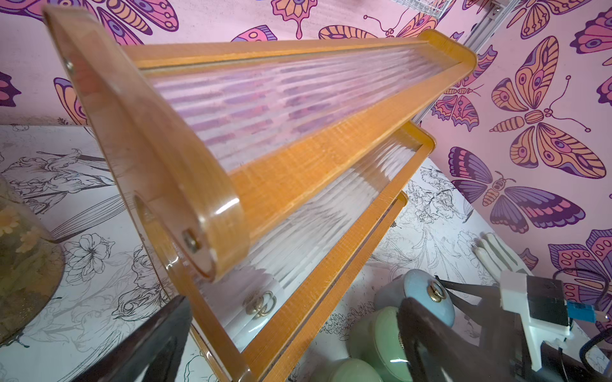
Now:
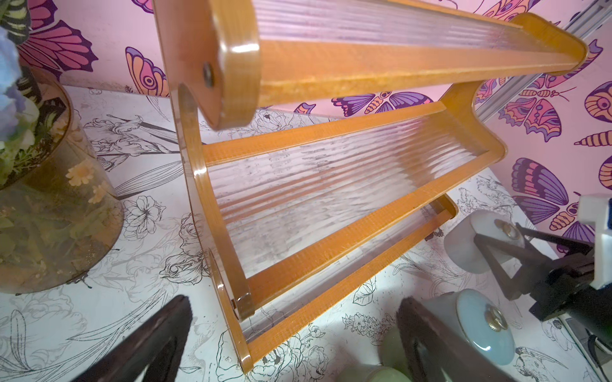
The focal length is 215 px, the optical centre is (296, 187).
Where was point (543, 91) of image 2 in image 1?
[461, 89]
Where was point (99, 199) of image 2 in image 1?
[30, 246]
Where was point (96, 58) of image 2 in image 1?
[18, 92]
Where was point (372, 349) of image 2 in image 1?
[340, 344]
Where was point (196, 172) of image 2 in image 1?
moved
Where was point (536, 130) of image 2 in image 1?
[461, 122]
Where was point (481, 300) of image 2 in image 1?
[423, 278]
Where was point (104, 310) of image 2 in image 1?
[47, 368]
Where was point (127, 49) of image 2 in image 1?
[56, 80]
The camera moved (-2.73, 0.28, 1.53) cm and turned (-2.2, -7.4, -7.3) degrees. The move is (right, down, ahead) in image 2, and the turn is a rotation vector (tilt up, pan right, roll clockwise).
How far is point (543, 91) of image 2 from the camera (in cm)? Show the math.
Same point in image 1: (461, 89)
Lens distortion: small, but non-square pixels can throw off triangulation
Depth by eye ≈ 59.1 cm
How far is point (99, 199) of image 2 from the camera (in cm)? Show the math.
Same point in image 1: (30, 246)
Lens distortion: small
Without the rotation = (30, 246) rotated by (2.2, 7.4, 7.3) degrees = (88, 202)
Disparity in x = 88 - 99 = -11 px
Pixels from centre = 88 - 296 = -208 px
Depth = (focal length * move right - pixels from centre * move ahead) / disparity = (215 * (-2.73) - (-208) * 1.53) / (-11) = (-586.95 - (-318.24)) / (-11) = -268.71 / (-11) = 24.4 cm
